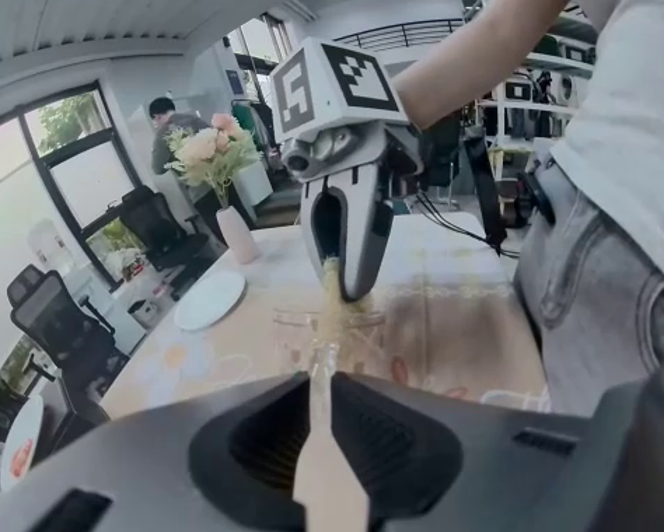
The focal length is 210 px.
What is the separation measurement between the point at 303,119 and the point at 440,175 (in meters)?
1.941

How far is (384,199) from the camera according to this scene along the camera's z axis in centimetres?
15.3

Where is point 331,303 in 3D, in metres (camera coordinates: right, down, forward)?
(0.000, 0.029, 0.163)

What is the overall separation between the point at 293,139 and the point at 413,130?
9.6cm

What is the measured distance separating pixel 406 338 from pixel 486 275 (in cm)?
15.9

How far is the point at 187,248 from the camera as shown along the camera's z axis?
5.706 ft

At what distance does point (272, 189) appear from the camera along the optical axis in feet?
9.776

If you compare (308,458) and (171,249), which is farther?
(171,249)

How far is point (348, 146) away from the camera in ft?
0.454

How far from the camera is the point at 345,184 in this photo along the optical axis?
0.157 meters

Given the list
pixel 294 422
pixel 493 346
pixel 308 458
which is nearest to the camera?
pixel 294 422

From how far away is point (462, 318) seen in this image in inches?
9.01

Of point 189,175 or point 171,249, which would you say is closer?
point 189,175

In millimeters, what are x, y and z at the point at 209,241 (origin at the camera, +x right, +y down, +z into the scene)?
(-1299, -266, 2038)

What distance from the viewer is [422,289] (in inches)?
11.09

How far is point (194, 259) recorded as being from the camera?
1.927 meters

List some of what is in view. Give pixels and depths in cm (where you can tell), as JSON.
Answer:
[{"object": "thin glass wall", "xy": [320, 363]}, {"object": "scrubber", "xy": [332, 287], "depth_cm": 16.5}]

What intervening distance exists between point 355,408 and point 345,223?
0.123 m
